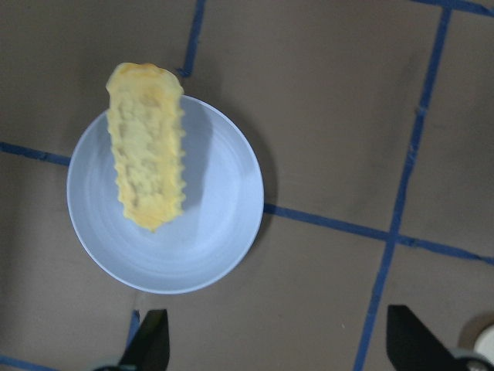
The bread measures 6 centimeters across.
Measured along its longest side, the bread is about 15 centimeters.
Relative to the camera, the plate sits at a depth of 38 centimeters.
In the real scene, the bread at (147,158) and the plate at (213,240) are separated by 11 centimeters, point to point.
